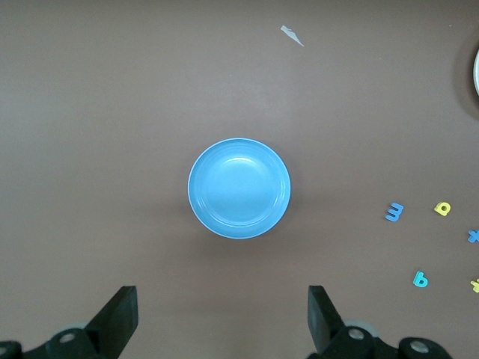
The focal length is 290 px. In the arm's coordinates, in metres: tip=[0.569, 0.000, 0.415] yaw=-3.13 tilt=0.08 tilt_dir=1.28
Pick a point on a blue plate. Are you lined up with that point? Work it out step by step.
Blue plate: pixel (238, 189)
Spot straight below the gripper: (241, 178)
Offset right in the image: about -0.007 m
Offset up in the image: about -0.022 m
Image right, in the arm's axes = (cos(yaw), sin(yaw)) = (cos(-3.13), sin(-3.13)) = (-1.000, -0.012)
Image up, in the arm's axes = (-sin(yaw), cos(yaw)) = (0.012, -1.000)
Move = offset right * image right + offset up * image up = -0.007 * (-1.000, -0.012) + (-0.022) * (0.012, -1.000) = (0.007, 0.022) m
New position = tip + move = (0.569, 0.000) + (0.007, 0.022) = (0.576, 0.022) m
Length of the move = sqrt(0.007^2 + 0.022^2) = 0.023 m
Lined up (within 0.02 m)? 0.023 >= 0.02, so no
